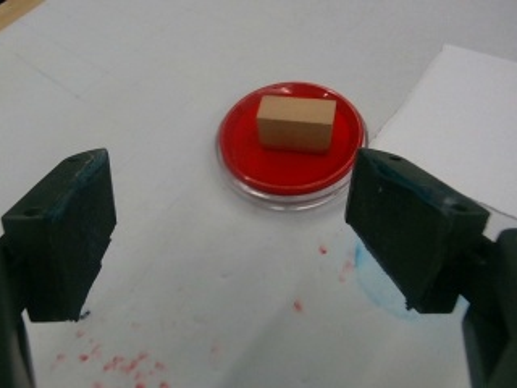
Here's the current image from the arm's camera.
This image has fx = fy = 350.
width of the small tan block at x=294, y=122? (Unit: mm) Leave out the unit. 35
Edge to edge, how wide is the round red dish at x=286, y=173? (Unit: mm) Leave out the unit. 75
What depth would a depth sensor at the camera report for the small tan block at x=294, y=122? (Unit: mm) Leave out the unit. 166
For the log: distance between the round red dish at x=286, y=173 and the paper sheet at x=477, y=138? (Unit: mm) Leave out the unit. 103
